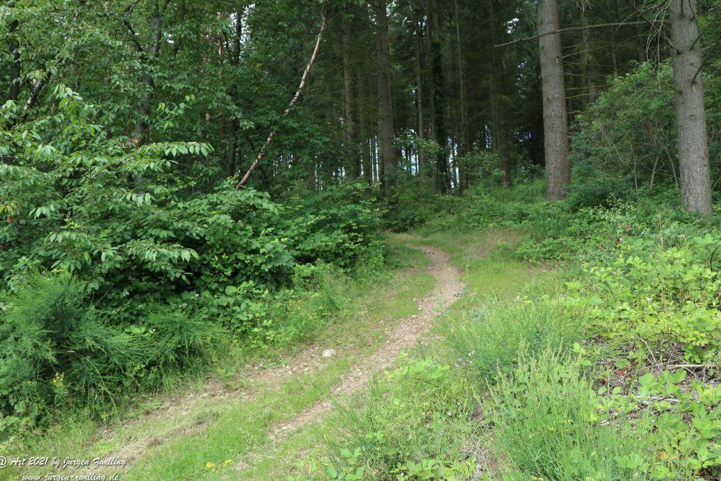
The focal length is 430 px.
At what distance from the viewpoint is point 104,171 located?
6.11m

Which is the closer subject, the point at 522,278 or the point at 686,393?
the point at 686,393

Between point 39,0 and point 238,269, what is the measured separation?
17.9ft

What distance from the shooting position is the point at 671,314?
3.57m

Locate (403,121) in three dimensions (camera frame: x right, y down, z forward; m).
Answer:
(3.23, -8.84, 31.91)

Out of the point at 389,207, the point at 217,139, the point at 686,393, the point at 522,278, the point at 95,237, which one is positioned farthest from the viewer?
the point at 389,207

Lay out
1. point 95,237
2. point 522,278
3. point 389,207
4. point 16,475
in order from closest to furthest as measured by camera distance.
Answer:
point 16,475
point 95,237
point 522,278
point 389,207

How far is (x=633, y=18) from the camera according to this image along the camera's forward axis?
19192 millimetres

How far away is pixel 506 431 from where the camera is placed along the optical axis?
100 inches

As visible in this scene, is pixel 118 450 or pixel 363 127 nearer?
pixel 118 450

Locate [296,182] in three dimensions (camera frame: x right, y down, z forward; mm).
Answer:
(-1913, -1740, 12906)

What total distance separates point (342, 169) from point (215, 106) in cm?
490

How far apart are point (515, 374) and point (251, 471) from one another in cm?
245

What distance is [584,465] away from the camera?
2117 mm

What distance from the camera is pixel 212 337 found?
6465mm

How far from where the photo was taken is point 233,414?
16.2 feet

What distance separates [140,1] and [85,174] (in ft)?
14.3

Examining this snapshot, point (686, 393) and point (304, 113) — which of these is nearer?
point (686, 393)

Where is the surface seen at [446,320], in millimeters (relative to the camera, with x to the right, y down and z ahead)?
(1106, 1031, 5519)

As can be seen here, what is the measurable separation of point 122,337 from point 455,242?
9.87m

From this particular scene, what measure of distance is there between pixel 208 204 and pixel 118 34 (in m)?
3.92

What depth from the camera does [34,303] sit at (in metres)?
5.26

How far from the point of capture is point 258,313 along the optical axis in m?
7.11
